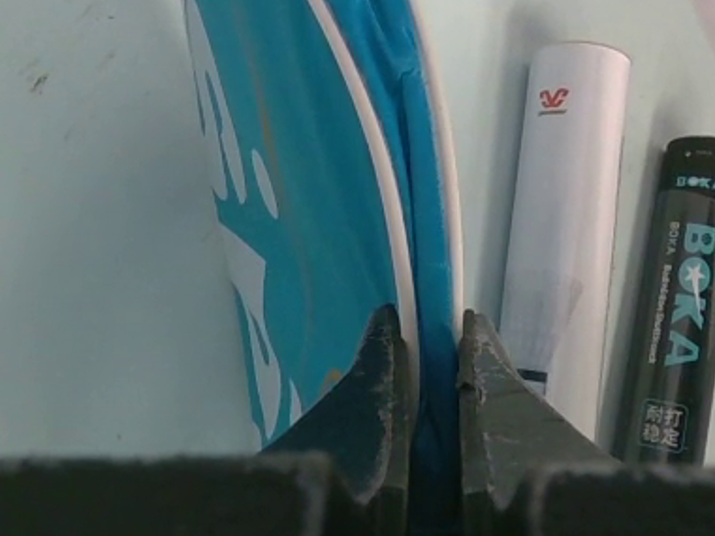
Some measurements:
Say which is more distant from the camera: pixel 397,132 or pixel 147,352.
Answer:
pixel 147,352
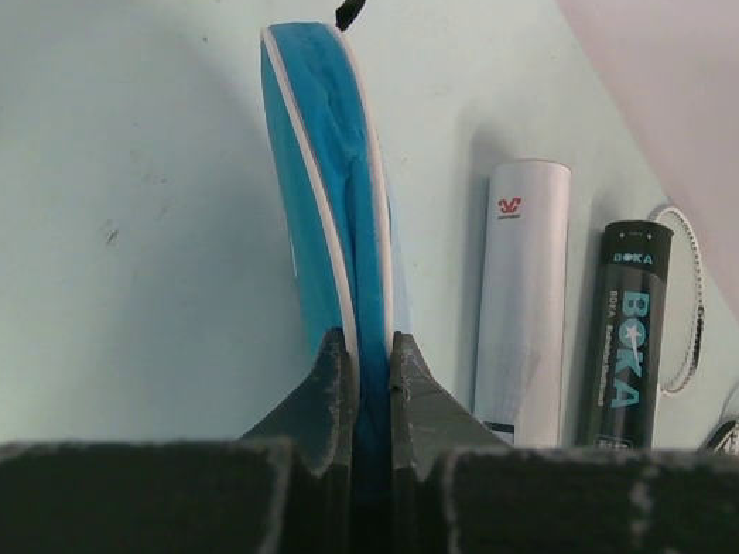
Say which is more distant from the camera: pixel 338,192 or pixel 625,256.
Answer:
pixel 625,256
